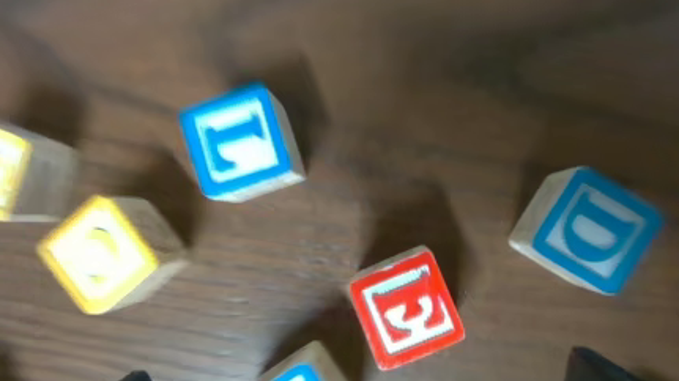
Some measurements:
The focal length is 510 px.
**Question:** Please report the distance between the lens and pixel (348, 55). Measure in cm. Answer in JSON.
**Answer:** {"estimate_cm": 19.6}

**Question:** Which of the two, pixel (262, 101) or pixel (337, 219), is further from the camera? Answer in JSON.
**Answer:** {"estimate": "pixel (337, 219)"}

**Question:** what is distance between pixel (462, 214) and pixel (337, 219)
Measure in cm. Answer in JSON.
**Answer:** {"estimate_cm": 4.6}

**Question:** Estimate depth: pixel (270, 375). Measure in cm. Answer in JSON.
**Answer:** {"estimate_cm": 17.0}

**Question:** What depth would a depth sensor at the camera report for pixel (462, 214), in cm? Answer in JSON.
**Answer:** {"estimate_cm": 18.8}

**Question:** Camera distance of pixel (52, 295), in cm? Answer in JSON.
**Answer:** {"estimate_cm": 20.2}

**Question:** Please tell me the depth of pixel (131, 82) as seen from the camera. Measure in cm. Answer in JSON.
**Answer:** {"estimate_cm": 20.4}

